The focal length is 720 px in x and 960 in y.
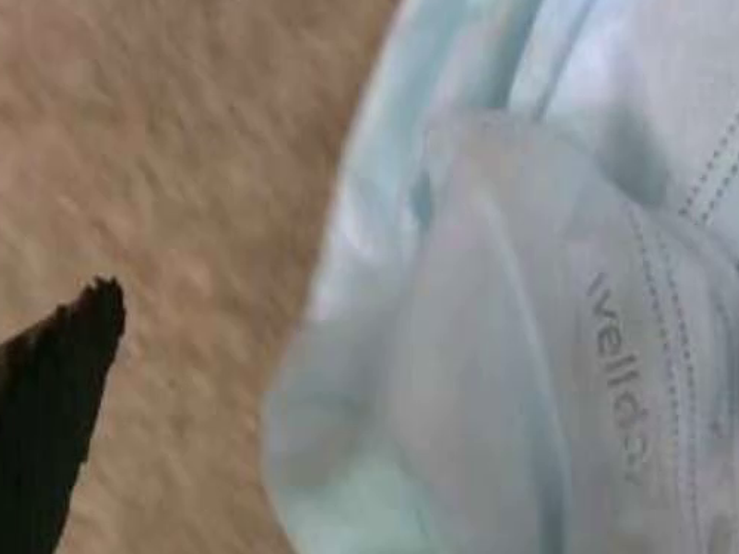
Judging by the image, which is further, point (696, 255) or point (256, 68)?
point (256, 68)

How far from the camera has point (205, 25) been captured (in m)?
0.151

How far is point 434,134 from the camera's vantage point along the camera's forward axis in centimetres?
12.8

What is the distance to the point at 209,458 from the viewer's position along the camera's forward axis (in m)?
0.158

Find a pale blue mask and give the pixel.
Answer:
[553,368]

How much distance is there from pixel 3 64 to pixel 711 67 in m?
0.147

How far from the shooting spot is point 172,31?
154mm

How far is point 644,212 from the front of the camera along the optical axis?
114 mm

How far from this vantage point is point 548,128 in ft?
0.397

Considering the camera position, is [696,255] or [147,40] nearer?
[696,255]

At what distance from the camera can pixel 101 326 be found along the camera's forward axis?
116 millimetres

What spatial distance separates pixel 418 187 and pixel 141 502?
86 mm

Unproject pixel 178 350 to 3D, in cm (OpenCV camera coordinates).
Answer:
(-4.2, 1.2, 15.7)

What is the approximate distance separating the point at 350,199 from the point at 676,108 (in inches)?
2.25

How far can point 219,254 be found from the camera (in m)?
0.153

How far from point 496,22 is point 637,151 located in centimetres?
2.9

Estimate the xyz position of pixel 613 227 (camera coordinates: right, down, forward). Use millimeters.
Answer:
(37, -5, 110)

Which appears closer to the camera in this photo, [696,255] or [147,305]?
[696,255]
